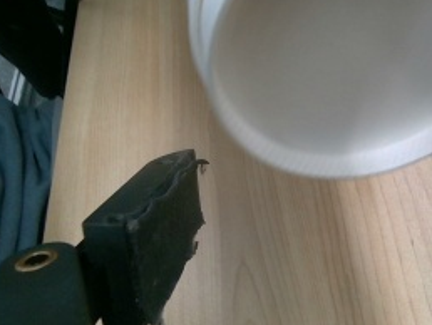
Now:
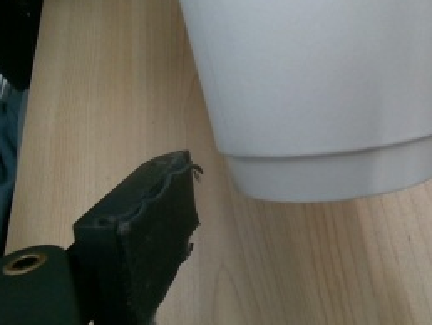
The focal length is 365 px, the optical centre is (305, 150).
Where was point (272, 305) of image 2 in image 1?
[287, 299]
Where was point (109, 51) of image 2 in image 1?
[138, 64]
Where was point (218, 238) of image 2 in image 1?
[239, 238]
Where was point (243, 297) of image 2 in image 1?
[261, 291]
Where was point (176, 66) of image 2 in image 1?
[200, 79]
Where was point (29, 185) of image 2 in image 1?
[64, 185]
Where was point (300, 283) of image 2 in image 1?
[313, 280]
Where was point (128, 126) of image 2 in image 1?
[155, 134]
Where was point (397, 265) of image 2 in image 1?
[401, 266]
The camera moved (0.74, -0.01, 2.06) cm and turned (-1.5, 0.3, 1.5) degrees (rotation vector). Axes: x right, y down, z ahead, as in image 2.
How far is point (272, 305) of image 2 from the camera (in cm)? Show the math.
In image 1: (287, 299)
Lens distortion: small
Corrected for the turn = (287, 299) rotated by (1.5, -0.3, -1.5) degrees = (289, 288)
Shift in x = 289 − 272 = 17 px
Pixels from centre = 289 − 305 = -16 px
Depth = (focal length × move right − pixels from centre × move ahead) ÷ shift = (365 × 0.74 − (-16) × 2.06) ÷ 17 = (270.1 − (-32.96)) ÷ 17 = 303.06 ÷ 17 = 17.8 cm
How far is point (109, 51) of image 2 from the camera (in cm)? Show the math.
In image 1: (138, 64)
Lens distortion: small
Corrected for the turn = (138, 64) rotated by (1.5, -0.3, -1.5) degrees = (132, 58)
Shift in x = 132 − 109 = 23 px
Pixels from centre = 132 − 305 = -173 px
Depth = (focal length × move right − pixels from centre × move ahead) ÷ shift = (365 × 0.74 − (-173) × 2.06) ÷ 23 = (270.1 − (-356.38)) ÷ 23 = 626.48 ÷ 23 = 27.2 cm
